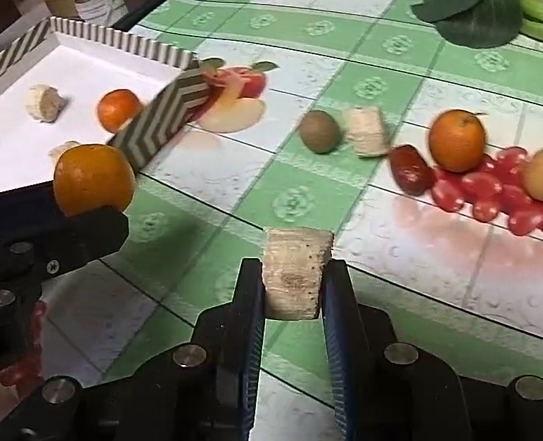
The point at <366, 295> is how far from the camera? In cm, please. Approximately 18.5 centimeters.
Compute the depth of the point at <475, 333> in camera coordinates. In cm, please. Roughly 16.2 centimeters.
What's the range from the camera to the point at <293, 246>? In cm, please. Maybe 11.5 centimeters.
Checking: how far is the point at <323, 407> from my camera right now? In cm, please. I'd say 16.1 centimeters.
Please identify which of the point at <240, 373> and the point at <341, 205> is nearest the camera. Looks like the point at <240, 373>.
what is distance between the point at <240, 373> and the point at <506, 146>
In cm, please. My estimate is 20.0 centimeters.
Need depth of the point at <506, 146> from the camera. In cm, please. Looks like 20.9 centimeters.
